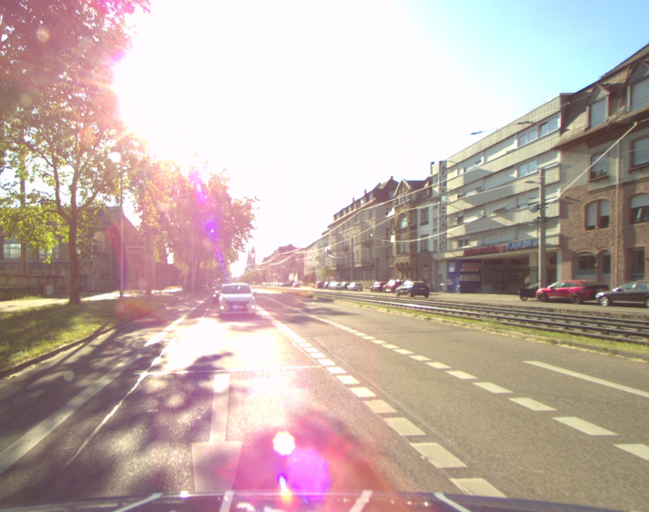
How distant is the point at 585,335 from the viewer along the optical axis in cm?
1408

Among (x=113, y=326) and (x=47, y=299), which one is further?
(x=47, y=299)

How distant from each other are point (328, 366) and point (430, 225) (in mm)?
51736

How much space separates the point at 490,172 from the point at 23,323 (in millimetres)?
44101

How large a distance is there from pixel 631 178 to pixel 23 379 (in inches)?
1440

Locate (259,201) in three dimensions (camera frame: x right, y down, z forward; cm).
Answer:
(-952, -739, 5577)

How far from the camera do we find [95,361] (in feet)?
25.7

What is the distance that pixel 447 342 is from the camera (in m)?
10.9

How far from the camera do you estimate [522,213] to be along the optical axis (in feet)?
137

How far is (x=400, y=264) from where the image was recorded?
63.8m

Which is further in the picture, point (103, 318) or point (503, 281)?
point (503, 281)

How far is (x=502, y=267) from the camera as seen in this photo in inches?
2047

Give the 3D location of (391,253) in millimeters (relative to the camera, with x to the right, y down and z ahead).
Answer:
(9453, -109, 69746)

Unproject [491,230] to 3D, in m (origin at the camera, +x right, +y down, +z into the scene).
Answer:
(15.61, -2.29, 46.14)

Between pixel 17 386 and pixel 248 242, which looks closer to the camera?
pixel 17 386

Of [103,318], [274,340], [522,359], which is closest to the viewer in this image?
[522,359]

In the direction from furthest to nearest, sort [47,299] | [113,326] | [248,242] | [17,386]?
1. [248,242]
2. [47,299]
3. [113,326]
4. [17,386]

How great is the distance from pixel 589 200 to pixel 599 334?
24.7m

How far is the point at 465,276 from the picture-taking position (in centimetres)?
5095

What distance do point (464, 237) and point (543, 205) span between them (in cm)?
1615

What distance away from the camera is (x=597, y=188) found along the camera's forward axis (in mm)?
34839

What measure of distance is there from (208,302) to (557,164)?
2980 centimetres

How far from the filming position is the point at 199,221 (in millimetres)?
53877
